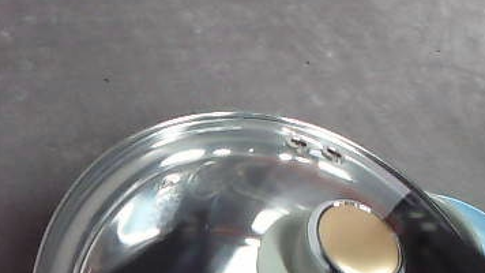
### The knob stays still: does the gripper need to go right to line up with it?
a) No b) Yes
b

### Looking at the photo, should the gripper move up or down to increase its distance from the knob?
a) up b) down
a

